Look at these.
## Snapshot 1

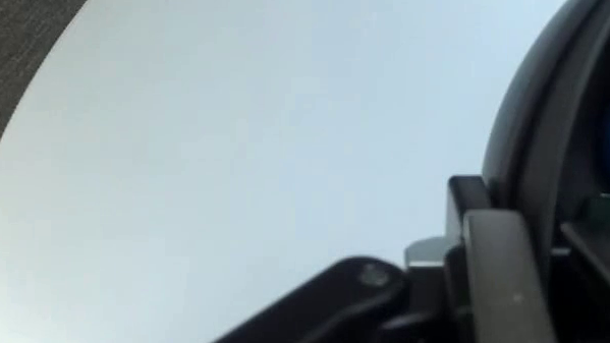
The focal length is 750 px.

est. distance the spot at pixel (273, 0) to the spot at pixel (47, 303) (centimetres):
25.3
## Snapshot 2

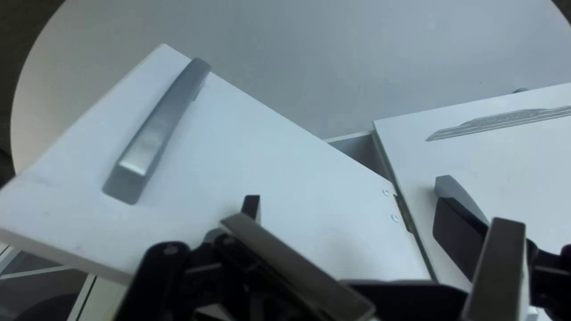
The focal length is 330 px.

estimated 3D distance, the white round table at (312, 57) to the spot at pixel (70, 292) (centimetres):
38.8
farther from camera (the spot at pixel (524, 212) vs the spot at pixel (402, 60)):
spot at pixel (402, 60)
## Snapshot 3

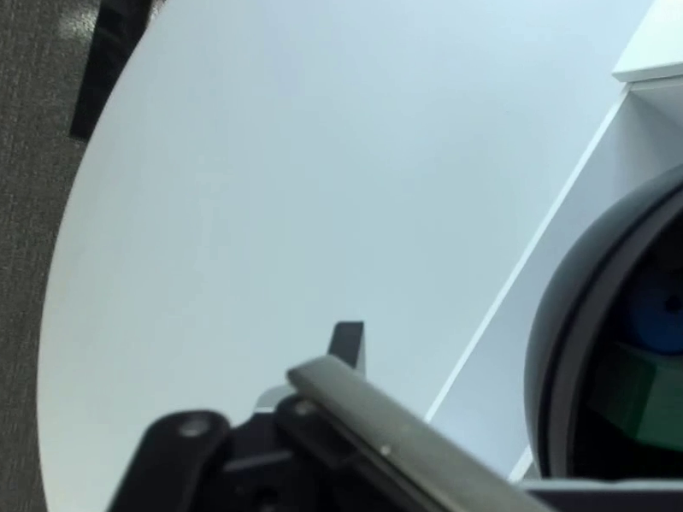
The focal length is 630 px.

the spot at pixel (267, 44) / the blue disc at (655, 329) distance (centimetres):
28.8
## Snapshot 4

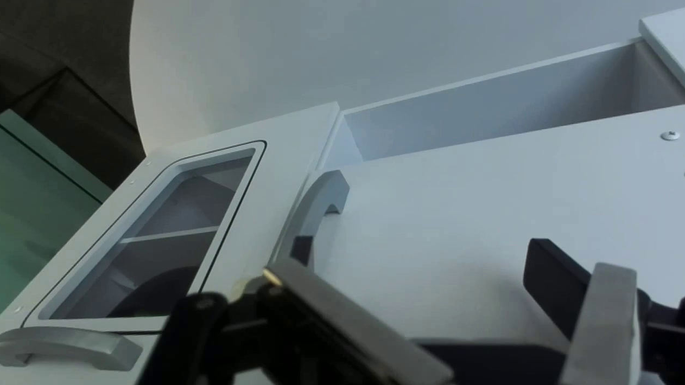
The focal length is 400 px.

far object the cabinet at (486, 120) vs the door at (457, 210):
cabinet
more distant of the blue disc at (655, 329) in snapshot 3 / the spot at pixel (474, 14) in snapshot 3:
spot at pixel (474, 14) in snapshot 3
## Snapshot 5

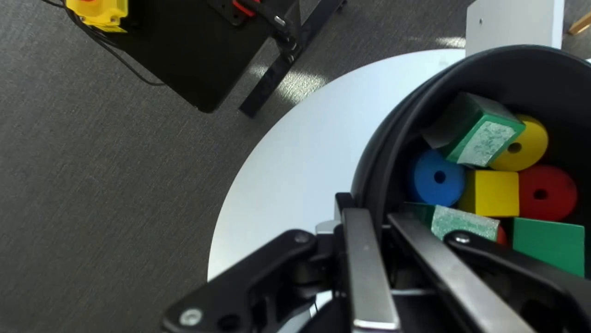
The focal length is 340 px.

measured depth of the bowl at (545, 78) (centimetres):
17.3
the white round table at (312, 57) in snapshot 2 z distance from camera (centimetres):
42.2
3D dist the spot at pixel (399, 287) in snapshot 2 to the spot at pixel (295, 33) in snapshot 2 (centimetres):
36.9
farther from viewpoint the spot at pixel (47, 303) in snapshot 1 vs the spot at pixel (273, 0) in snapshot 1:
spot at pixel (47, 303) in snapshot 1
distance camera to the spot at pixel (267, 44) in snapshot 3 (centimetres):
39.4
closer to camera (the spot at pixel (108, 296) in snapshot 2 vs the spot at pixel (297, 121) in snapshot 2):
spot at pixel (108, 296) in snapshot 2
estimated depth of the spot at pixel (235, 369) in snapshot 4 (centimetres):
10.9
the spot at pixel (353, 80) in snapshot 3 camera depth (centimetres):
40.1
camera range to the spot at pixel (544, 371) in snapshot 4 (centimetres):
8.4
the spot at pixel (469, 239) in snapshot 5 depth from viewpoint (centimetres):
12.0
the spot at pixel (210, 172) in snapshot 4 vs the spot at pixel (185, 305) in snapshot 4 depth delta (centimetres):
32.0
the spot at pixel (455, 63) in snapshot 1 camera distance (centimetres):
44.2
